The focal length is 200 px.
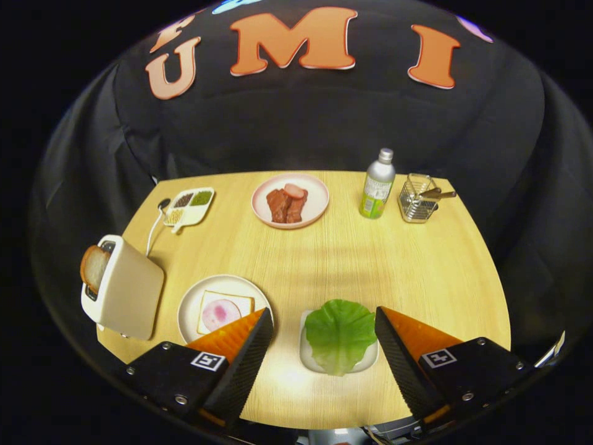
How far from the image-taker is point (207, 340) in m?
0.089

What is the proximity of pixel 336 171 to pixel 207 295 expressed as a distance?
1.931 feet

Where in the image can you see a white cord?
[152, 232]

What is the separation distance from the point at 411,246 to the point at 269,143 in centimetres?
60.4

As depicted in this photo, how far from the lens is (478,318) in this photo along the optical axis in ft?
0.822

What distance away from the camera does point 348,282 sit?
1.234 feet

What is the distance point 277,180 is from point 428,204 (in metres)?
0.433

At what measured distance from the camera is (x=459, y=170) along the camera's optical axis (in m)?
0.568

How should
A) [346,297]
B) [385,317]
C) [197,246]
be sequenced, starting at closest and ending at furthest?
[385,317] → [346,297] → [197,246]

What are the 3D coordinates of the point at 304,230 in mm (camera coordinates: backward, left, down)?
(-485, -20, 21)

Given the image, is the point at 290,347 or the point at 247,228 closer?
the point at 290,347

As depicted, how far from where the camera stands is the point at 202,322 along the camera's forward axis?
311 mm

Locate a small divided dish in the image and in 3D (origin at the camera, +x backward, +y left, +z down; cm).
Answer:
(189,206), at (-56.4, 33.0, -5.8)

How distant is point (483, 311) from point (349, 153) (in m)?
0.675

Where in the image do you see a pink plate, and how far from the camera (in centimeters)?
[318,201], 54.2 centimeters

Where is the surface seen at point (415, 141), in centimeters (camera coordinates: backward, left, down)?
(-54.8, -38.8, -32.2)

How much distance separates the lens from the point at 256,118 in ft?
1.977

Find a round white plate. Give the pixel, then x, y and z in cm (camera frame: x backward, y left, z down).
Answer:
(194, 300), at (-35.5, 21.7, 17.8)

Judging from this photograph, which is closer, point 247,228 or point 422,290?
point 422,290

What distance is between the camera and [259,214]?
0.513 m

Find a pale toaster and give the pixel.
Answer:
[130,290]

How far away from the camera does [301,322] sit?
324 mm

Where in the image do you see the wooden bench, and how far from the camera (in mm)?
[355, 266], 401 mm
